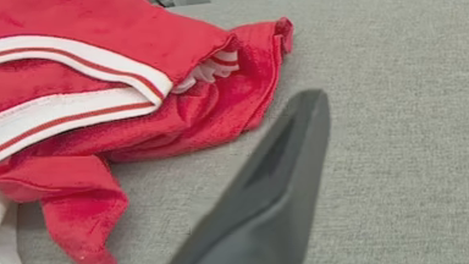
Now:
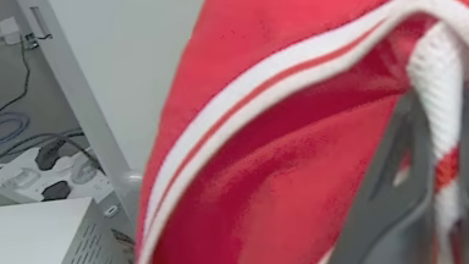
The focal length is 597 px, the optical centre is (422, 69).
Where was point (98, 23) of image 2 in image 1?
out of view
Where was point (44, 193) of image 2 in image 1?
hidden
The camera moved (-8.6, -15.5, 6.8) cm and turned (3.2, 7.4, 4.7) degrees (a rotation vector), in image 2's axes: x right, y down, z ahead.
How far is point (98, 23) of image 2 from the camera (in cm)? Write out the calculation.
In image 1: out of view, so can't triangulate
Depth by eye: about 54.0 cm
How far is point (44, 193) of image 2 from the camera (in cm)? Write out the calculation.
In image 1: hidden, so can't triangulate
Depth by eye: about 93.4 cm
